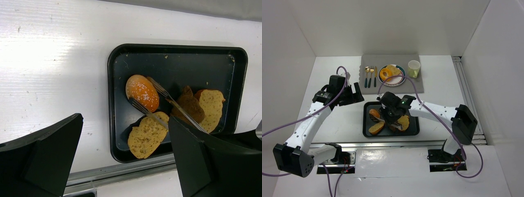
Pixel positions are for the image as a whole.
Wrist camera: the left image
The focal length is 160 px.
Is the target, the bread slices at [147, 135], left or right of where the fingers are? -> Right.
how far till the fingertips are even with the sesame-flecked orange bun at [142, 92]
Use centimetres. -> Approximately 11.2 centimetres.
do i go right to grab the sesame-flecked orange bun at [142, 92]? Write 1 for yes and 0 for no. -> 1
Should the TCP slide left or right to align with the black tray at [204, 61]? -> Right.
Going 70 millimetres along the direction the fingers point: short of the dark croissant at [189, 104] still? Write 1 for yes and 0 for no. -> 1
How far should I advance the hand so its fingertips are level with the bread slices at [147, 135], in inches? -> Approximately 2.9 inches.
